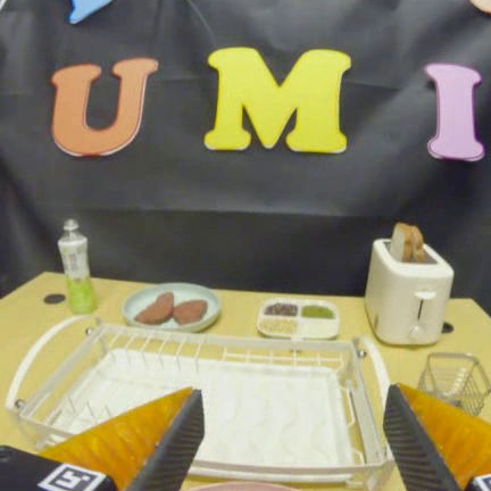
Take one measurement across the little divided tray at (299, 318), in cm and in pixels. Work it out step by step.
Real size ≈ 15.8 cm
Opposite edges: (257, 317), (339, 321)
Size in the image = √((339 − 257)² + (321 − 317)²) = 82 px
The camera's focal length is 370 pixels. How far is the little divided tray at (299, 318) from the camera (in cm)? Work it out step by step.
Depth = focal length × real size ÷ size in the image = 370 × 15.8 ÷ 82 = 71.3 cm
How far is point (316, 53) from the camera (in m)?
0.780
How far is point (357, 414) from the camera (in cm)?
43.4
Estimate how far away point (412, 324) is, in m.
0.618
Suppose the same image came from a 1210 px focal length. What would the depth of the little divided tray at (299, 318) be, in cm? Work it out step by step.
Depth = focal length × real size ÷ size in the image = 1210 × 15.8 ÷ 82 = 233.1 cm
